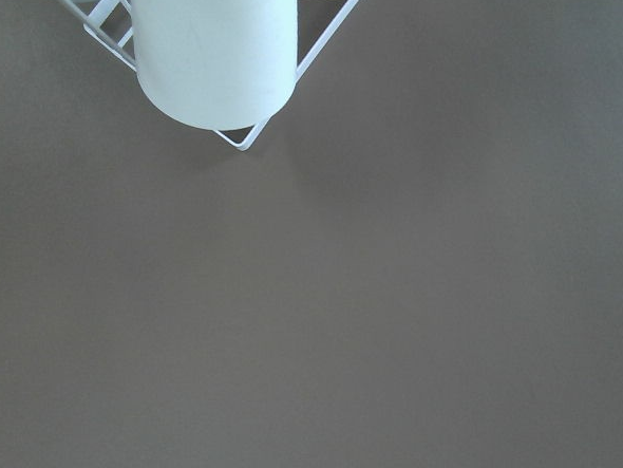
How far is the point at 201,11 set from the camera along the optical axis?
18.2 centimetres

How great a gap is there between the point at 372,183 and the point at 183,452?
213 millimetres

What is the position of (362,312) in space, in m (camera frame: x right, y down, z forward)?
(0.033, 0.050, 0.312)

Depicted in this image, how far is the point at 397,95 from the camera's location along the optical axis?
12.37 inches

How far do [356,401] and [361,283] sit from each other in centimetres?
7.5

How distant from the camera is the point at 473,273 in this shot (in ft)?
1.011

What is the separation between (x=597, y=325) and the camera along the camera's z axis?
302 mm

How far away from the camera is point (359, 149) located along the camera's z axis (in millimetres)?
315

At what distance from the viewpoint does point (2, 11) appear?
333 millimetres

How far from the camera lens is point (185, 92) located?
209 millimetres

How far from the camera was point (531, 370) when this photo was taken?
304 millimetres

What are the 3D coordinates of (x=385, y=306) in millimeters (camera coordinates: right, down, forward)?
(47, 46, 311)

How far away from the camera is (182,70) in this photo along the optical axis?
20.2 cm

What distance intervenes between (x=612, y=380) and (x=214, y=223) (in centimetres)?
26.8

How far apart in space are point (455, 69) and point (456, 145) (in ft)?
0.158

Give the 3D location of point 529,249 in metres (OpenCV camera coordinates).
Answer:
(0.136, 0.010, 0.306)

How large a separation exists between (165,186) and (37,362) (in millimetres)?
146

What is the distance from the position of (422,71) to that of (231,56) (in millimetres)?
157
